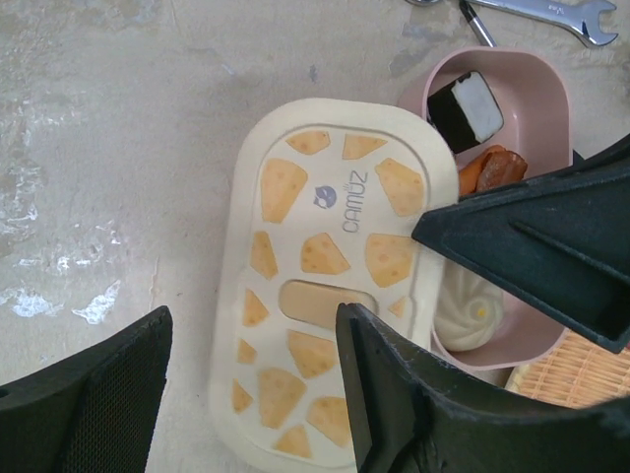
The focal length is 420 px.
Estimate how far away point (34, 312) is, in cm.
23.8
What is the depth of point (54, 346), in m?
0.240
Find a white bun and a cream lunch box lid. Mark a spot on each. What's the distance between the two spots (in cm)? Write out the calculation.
White bun: at (468, 307), depth ≈ 24.8 cm
Cream lunch box lid: at (333, 247), depth ≈ 19.6 cm
Gap in the image plane ≈ 9.3 cm
Depth gap = 24.8 - 19.6 = 5.2 cm
Straight-line distance = √(gap in the image plane² + depth gap²) = √(9.3² + 5.2²) = 10.7 cm
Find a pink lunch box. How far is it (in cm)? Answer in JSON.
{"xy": [550, 90], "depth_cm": 25.7}
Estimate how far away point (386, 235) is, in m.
0.191
